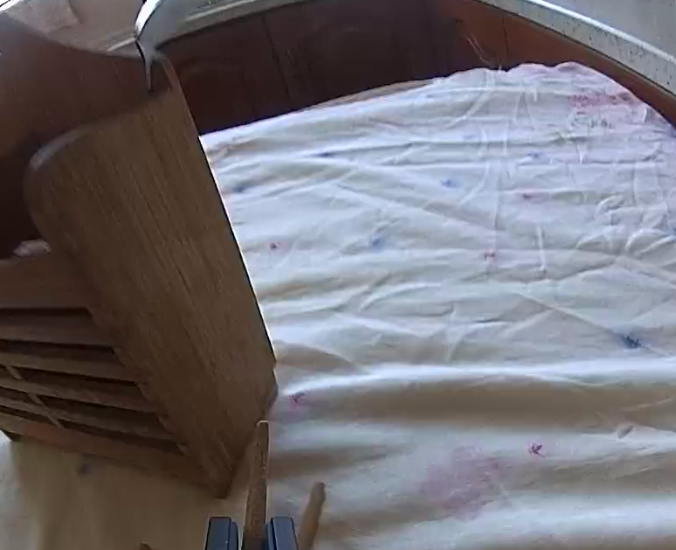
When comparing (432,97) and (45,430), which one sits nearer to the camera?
(45,430)

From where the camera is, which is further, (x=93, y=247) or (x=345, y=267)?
(x=345, y=267)

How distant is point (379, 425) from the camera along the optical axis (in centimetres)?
19.7

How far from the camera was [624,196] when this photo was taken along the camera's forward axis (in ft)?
0.955

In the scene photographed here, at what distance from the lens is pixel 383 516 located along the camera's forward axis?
0.546ft

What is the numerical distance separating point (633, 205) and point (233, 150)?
30.4 cm

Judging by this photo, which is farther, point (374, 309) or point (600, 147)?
point (600, 147)

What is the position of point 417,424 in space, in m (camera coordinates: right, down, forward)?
(0.030, 0.054, 0.194)

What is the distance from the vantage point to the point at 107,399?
162mm

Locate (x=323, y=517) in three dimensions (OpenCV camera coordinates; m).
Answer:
(-0.003, 0.081, 0.170)

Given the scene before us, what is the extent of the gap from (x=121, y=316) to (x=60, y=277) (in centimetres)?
2.0

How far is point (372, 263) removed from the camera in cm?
27.9

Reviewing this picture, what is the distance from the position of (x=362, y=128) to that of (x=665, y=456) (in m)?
0.327

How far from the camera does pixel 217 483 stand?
0.590 feet

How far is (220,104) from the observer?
120.1 cm

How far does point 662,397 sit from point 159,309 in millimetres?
185

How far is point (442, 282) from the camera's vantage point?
256 millimetres
